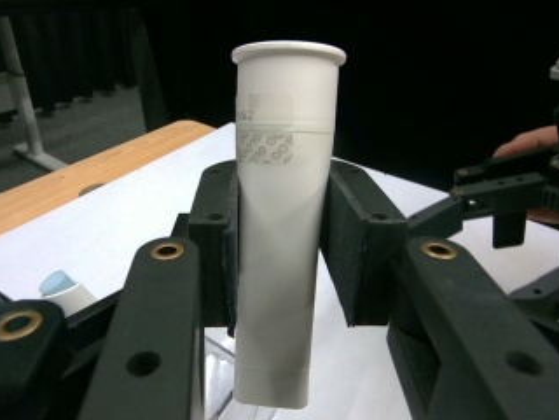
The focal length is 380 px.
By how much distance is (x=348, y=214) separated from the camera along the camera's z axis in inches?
3.57

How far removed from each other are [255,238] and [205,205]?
22 mm

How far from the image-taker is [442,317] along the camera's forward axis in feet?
0.20

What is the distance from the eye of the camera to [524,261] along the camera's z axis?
0.40 meters

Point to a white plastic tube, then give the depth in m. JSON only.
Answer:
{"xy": [283, 217], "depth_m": 0.101}

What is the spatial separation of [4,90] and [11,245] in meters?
1.47

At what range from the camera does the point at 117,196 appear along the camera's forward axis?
40.2cm

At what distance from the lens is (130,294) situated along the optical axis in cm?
6.1

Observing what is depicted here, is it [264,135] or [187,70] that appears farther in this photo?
[187,70]

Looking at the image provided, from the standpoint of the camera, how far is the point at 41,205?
397 mm

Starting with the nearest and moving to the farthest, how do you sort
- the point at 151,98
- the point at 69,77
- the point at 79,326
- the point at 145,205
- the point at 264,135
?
the point at 79,326 < the point at 264,135 < the point at 145,205 < the point at 151,98 < the point at 69,77

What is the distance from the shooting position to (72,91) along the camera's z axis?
2.09 metres

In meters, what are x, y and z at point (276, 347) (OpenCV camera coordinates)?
(-0.001, 0.037, 0.102)

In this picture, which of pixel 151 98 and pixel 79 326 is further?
pixel 151 98

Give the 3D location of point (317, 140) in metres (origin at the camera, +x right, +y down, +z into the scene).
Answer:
(0.010, -0.018, 0.100)

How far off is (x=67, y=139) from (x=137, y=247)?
5.821ft

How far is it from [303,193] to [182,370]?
0.06 m

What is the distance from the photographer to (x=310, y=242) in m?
0.10
